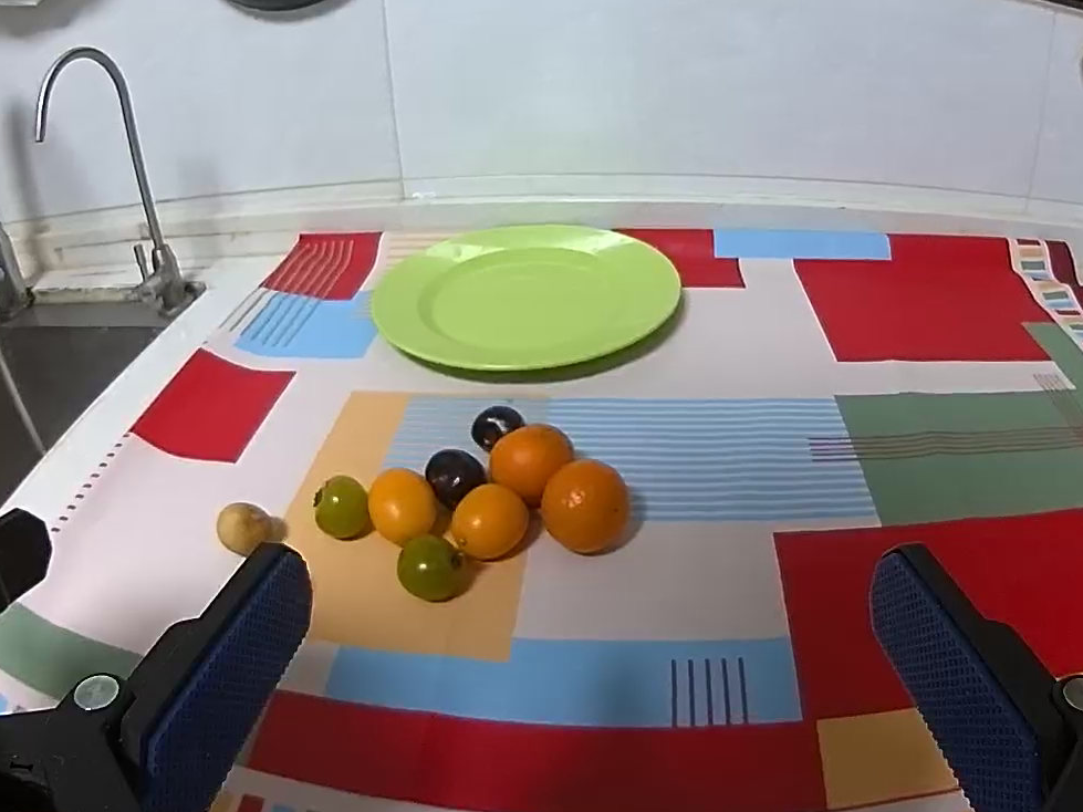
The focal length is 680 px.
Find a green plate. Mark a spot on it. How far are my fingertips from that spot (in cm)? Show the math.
Where the fingertips would meet: at (596, 531), depth ~ 12.9 cm
Green plate: at (503, 299), depth ~ 49.3 cm
Forward = object depth - fingertip depth = 49.3 - 12.9 = 36.4 cm
Right of the fingertips ~ -6.4 cm
Down from the fingertips ~ -6.9 cm
Straight-line distance = sqrt(forward**2 + right**2 + down**2) = sqrt(36.4**2 + (-6.4)**2 + (-6.9)**2) = 37.6 cm
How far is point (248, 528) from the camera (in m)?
0.28
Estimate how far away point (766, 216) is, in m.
0.56
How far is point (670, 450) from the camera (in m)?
0.35
